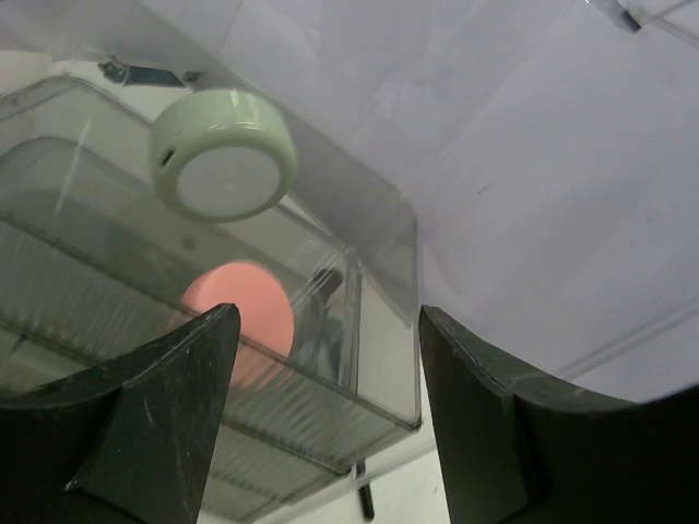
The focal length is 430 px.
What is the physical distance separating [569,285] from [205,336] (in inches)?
18.96

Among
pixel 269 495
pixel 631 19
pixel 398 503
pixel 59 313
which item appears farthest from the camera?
pixel 631 19

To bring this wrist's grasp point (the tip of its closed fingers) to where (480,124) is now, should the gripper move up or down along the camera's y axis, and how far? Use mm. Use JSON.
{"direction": "up", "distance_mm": 176}

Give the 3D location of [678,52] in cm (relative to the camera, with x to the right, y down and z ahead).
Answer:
(30.8, -19.4, 38.7)

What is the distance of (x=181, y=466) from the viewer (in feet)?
0.336

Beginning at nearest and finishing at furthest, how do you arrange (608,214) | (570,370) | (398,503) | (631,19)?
1. (398,503)
2. (631,19)
3. (608,214)
4. (570,370)

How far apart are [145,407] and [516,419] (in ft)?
0.224

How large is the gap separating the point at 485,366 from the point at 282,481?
0.526 ft

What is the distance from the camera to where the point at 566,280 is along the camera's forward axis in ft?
1.620

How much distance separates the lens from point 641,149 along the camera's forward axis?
16.61 inches

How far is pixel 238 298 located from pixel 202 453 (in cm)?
10.1

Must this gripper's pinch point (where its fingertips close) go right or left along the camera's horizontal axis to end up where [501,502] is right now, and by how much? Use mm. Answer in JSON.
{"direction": "right", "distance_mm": 34}

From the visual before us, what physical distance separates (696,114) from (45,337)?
52.9 centimetres

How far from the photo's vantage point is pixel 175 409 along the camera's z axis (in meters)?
0.098

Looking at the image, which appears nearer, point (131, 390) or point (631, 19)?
point (131, 390)

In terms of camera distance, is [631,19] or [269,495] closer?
[269,495]

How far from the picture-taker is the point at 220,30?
58.3 cm

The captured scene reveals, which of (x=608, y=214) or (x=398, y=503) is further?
(x=608, y=214)

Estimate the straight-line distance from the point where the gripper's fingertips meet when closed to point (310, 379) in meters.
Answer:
0.036

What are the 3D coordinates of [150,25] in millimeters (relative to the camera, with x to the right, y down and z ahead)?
(-228, -287, 506)

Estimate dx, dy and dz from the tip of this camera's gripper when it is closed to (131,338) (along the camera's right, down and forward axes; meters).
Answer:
(-0.077, 0.012, 0.018)

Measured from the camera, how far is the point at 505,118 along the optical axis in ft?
1.537

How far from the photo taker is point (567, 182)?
461mm

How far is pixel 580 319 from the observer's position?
1.644ft

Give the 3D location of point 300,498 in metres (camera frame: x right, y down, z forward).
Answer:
(-0.021, 0.120, 0.220)

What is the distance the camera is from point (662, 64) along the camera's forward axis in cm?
39.5

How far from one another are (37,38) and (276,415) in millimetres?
461
